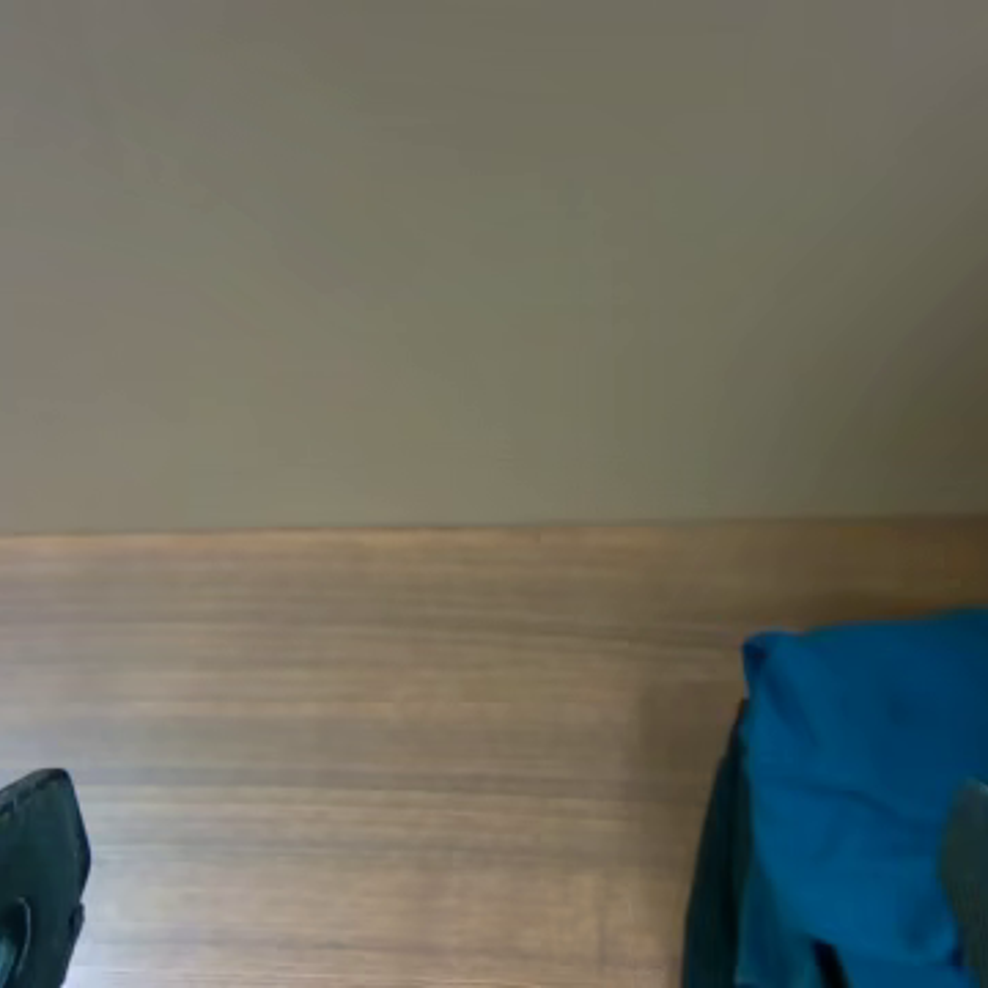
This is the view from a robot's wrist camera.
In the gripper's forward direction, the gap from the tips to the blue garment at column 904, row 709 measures 31.0 centimetres.
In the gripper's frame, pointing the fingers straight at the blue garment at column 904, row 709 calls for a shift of 19.5 centimetres to the right and 22.9 centimetres down.
